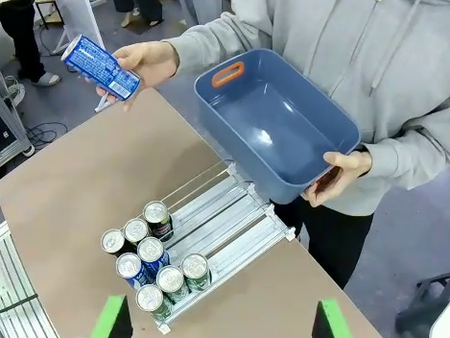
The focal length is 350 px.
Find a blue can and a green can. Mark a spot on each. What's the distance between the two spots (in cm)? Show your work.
Blue can: pixel (153, 254), depth ≈ 65.7 cm
Green can: pixel (196, 271), depth ≈ 64.3 cm
Gap in the image plane ≈ 8.7 cm
Depth gap = 65.7 - 64.3 = 1.4 cm
Distance = sqrt(gap in the image plane^2 + depth gap^2) = sqrt(8.7^2 + 1.4^2) = 8.8 cm
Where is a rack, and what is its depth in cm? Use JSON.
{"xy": [224, 223], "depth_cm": 82.9}
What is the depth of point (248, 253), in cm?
79.3
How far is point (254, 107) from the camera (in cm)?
67.2
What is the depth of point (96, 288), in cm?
77.4
